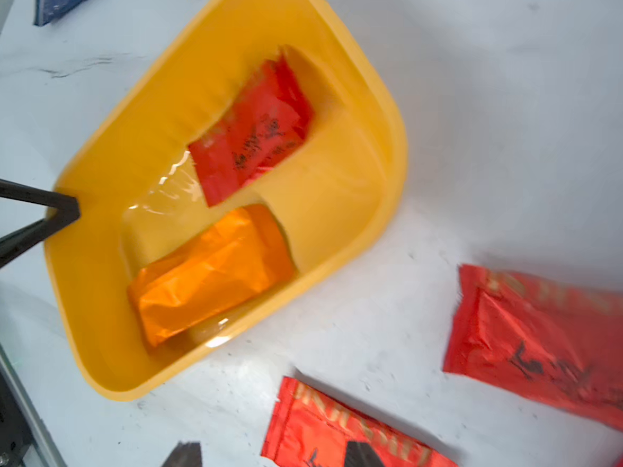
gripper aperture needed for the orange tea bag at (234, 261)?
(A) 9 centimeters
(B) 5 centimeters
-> B
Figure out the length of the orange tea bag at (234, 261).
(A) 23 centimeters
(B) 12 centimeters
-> B
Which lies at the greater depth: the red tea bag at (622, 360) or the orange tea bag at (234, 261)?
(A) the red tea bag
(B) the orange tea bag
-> B
